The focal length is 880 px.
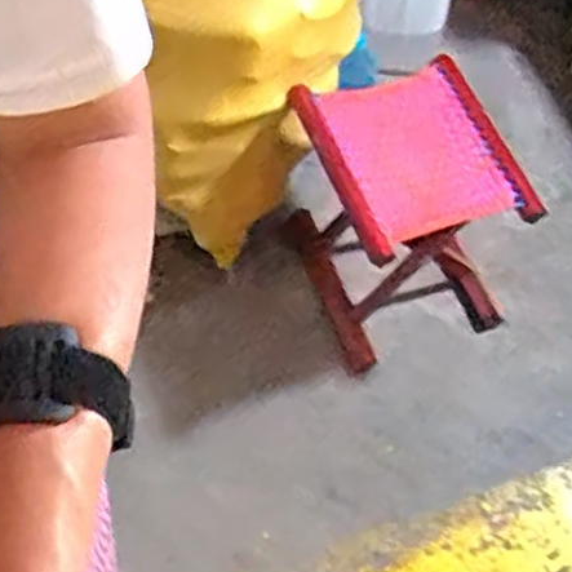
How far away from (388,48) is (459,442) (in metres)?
0.688

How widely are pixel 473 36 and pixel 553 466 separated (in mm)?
853

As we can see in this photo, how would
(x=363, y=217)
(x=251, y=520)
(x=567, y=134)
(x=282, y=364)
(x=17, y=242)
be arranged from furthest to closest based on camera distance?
(x=567, y=134) → (x=282, y=364) → (x=251, y=520) → (x=363, y=217) → (x=17, y=242)

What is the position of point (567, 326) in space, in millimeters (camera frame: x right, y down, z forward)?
(445, 63, 1355)

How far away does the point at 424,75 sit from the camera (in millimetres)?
1294

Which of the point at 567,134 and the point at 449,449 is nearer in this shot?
the point at 449,449

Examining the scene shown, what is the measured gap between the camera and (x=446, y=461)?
4.214 feet

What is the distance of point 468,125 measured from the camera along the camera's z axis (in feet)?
3.948

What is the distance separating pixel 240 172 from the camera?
131.2cm

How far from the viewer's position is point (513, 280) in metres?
1.401

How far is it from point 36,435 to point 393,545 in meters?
0.985

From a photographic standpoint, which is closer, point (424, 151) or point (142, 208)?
point (142, 208)

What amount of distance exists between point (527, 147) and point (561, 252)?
26.7cm

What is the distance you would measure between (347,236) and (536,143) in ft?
1.399

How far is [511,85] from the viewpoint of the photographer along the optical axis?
162.0 cm

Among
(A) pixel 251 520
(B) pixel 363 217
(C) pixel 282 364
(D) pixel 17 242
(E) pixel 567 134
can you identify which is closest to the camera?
(D) pixel 17 242

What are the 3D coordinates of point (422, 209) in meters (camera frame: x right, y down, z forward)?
(0.189, -0.105, 1.197)

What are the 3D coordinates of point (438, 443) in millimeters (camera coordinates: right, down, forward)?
(230, 238, 1306)

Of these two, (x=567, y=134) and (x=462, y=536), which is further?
(x=567, y=134)

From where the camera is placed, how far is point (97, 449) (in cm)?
30.6

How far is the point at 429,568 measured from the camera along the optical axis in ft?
3.884

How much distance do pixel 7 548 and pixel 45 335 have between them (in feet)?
0.237

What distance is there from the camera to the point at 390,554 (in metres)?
1.186
